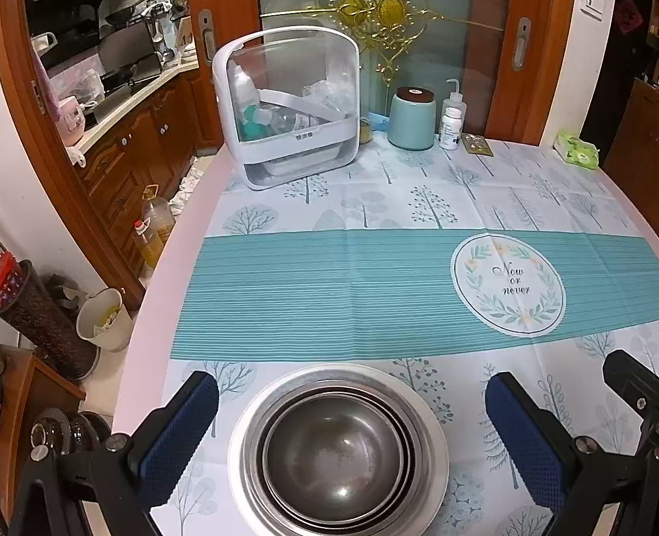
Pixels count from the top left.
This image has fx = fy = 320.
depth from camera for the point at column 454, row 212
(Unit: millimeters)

Maybe 545 millimeters.

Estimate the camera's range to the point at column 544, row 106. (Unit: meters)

I'd say 0.673 meters.

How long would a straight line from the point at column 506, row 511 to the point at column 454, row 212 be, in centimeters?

Roughly 48.2 centimeters in a straight line.

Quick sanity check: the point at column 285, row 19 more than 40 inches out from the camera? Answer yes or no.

No.

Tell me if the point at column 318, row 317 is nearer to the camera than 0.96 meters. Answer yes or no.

Yes.

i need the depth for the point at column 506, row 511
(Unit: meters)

Close to 0.228 meters.

